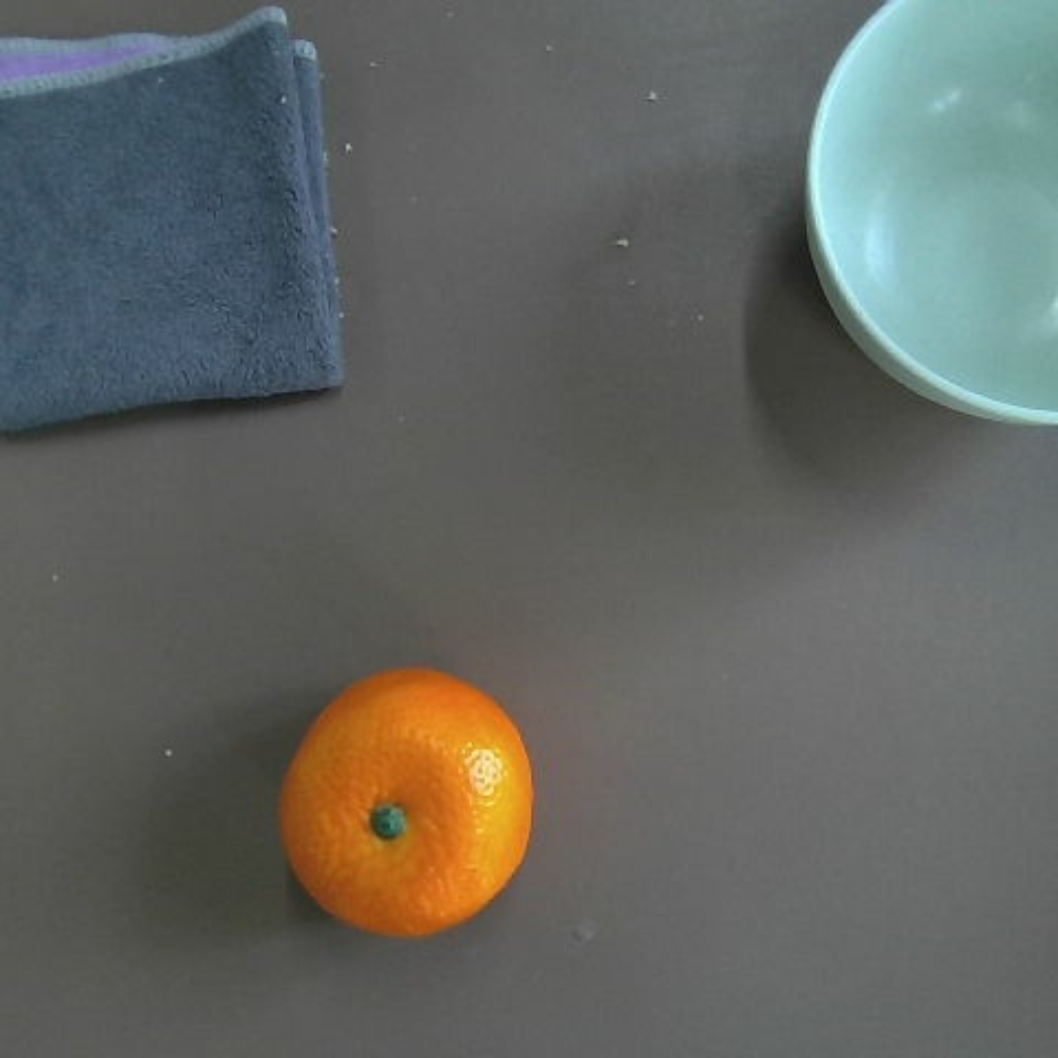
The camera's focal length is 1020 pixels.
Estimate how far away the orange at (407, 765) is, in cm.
27.1
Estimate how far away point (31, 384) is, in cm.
32.4
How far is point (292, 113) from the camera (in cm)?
32.8
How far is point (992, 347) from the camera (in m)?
0.32
